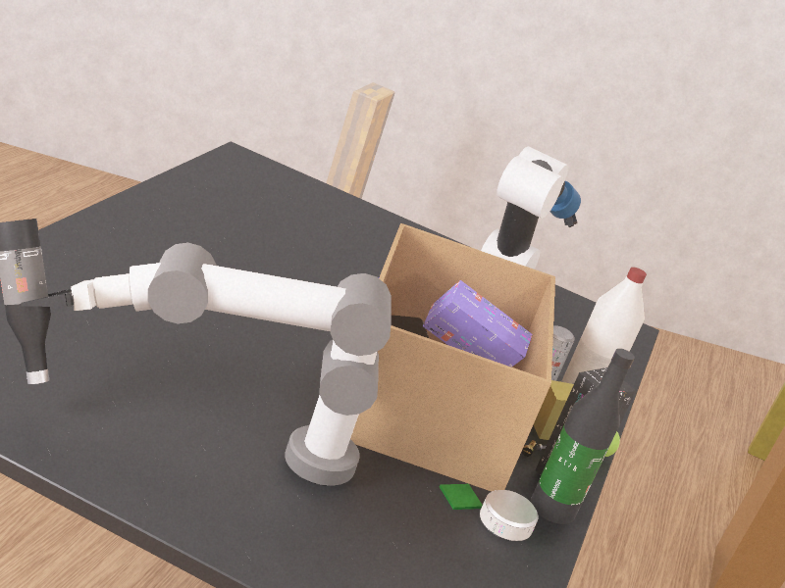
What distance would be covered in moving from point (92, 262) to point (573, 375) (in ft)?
2.943

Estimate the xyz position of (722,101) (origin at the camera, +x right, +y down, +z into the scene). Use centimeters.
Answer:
(128.5, -75.0, 429.8)

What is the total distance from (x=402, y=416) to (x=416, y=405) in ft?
0.104

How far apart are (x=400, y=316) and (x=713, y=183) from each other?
2781 millimetres

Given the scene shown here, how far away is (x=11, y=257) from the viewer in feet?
5.005

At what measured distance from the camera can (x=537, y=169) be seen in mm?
2161

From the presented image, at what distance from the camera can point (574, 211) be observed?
256.7 cm

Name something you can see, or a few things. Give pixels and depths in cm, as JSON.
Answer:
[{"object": "can", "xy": [508, 515], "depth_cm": 166.0}]

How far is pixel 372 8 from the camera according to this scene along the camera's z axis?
4.155 m

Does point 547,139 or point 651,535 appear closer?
point 651,535

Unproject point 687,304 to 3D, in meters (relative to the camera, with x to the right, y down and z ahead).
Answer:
(1.257, 0.044, 4.709)

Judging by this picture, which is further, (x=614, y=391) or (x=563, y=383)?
(x=563, y=383)

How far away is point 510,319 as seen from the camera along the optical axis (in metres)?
1.938

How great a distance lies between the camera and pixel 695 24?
13.660 feet

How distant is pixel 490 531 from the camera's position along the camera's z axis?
167.1cm

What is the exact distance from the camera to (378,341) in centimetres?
153.8

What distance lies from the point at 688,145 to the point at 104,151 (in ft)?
7.648

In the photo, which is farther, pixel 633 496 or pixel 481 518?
pixel 633 496
